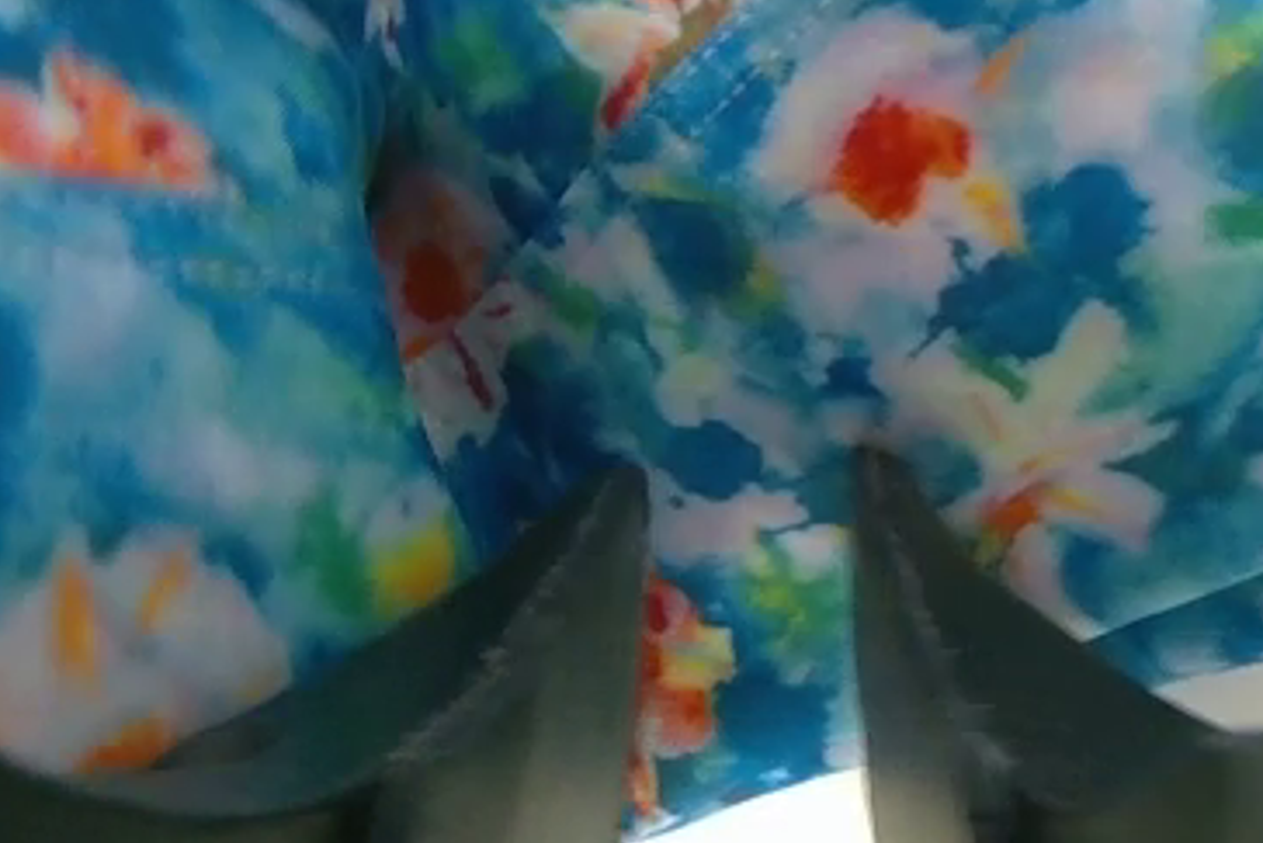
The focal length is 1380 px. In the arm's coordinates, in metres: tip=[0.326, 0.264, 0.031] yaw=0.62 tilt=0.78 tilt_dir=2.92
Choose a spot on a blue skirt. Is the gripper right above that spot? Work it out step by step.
Blue skirt: pixel (824, 199)
Where the gripper would land: (795, 458)
Gap right in the image: about 0.005 m
Gap up in the image: about 0.031 m
Image right, in the arm's axes = (cos(yaw), sin(yaw)) = (cos(0.62), sin(0.62)) = (0.814, 0.581)
Image up, in the arm's axes = (-sin(yaw), cos(yaw)) = (-0.581, 0.814)
Move = gap right * image right + gap up * image up = 0.005 * (0.814, 0.581) + 0.031 * (-0.581, 0.814) = (-0.014, 0.028) m
Target = tip + move = (0.326, 0.264) + (-0.014, 0.028) = (0.312, 0.292) m
Length of the move = sqrt((-0.014)^2 + 0.028^2) = 0.031 m
Lined up (within 0.02 m)? 0.031 >= 0.02, so no
